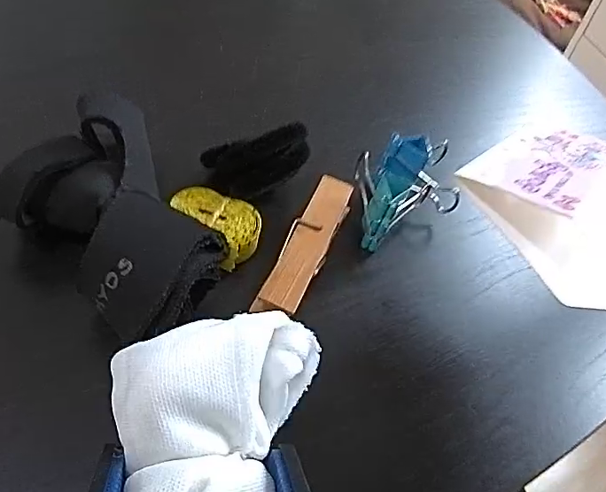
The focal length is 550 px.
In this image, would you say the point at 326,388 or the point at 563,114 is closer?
the point at 326,388

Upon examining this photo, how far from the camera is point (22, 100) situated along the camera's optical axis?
20.8 cm

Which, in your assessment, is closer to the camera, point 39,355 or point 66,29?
point 39,355

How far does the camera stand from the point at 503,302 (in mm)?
198

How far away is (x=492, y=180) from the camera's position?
0.14 m

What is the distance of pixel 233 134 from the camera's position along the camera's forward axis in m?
0.22

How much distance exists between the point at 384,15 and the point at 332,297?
207 mm

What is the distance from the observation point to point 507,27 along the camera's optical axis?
13.57 inches

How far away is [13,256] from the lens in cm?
16.3

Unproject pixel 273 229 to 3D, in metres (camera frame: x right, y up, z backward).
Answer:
(-0.010, 0.006, -0.192)

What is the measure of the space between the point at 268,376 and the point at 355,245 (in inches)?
3.62

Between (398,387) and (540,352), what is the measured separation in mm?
64

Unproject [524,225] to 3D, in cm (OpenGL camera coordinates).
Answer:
(5.6, 0.7, -13.1)

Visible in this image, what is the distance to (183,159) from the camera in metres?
0.20

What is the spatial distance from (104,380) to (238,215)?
0.07 meters

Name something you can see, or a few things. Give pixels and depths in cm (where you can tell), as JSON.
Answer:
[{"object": "crumpled white cloth wad", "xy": [205, 431], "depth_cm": 10.4}, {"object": "wooden clothespin", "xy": [305, 255], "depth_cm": 17.5}, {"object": "yellow tape roll", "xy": [219, 219]}]

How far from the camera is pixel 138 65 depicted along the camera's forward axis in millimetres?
234

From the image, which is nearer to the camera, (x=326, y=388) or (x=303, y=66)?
(x=326, y=388)
